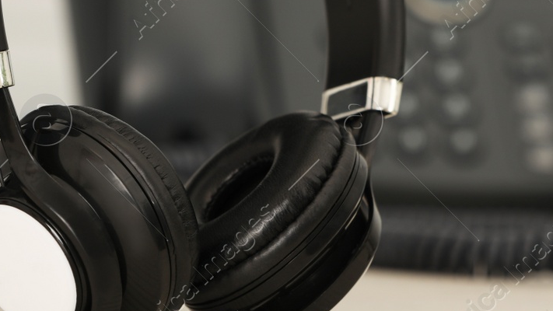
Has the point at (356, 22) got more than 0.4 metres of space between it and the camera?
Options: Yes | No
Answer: Yes
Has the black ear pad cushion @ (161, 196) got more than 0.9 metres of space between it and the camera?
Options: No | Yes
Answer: No
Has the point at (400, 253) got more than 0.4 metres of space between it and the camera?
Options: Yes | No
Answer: Yes
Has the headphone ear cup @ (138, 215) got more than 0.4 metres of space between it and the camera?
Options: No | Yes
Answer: Yes
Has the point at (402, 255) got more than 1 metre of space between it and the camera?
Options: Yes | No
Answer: No
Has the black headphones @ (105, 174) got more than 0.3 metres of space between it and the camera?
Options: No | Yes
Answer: Yes
